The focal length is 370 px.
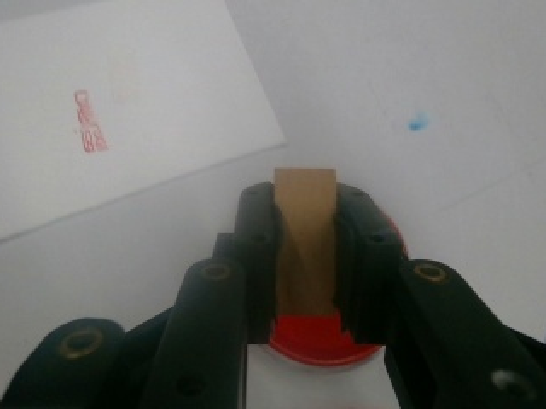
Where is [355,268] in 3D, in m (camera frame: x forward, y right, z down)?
(0.078, 0.017, 0.013)

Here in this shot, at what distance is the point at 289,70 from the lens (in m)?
0.196

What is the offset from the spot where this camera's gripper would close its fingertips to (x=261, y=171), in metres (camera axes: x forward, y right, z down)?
(0.066, -0.013, -0.022)

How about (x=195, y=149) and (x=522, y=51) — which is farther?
(x=522, y=51)

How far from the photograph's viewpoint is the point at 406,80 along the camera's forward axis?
205 millimetres

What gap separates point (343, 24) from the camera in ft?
0.686

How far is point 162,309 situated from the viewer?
0.509 ft

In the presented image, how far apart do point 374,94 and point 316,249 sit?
0.444ft

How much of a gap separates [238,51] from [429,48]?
0.111 m

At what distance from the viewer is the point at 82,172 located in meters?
0.165

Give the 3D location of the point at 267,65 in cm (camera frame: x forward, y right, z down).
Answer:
(19.4, -0.3, -7.3)

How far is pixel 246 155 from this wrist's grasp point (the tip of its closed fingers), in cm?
7.6

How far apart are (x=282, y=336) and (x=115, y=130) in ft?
0.391

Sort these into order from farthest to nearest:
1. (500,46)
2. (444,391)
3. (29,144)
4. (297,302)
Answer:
1. (500,46)
2. (29,144)
3. (297,302)
4. (444,391)

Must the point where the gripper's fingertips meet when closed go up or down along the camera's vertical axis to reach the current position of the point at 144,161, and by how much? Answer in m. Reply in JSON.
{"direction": "up", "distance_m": 0.027}

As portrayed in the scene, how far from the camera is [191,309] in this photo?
6.2 cm

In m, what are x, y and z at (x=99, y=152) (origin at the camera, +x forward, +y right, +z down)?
(0.169, -0.079, -0.024)

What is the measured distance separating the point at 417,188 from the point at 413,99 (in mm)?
51

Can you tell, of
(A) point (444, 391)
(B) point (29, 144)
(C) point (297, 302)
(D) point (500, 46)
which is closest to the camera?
(A) point (444, 391)

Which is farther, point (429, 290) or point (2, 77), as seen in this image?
point (2, 77)

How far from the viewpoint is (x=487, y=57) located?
0.717 feet

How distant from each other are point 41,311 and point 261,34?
6.62 inches

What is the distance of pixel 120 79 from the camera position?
0.180 m

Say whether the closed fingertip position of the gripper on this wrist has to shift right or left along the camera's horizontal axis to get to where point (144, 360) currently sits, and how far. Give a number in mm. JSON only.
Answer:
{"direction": "left", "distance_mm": 31}

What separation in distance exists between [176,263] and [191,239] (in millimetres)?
12

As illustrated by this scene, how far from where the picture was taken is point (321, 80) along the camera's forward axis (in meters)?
0.197

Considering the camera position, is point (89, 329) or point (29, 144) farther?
point (29, 144)
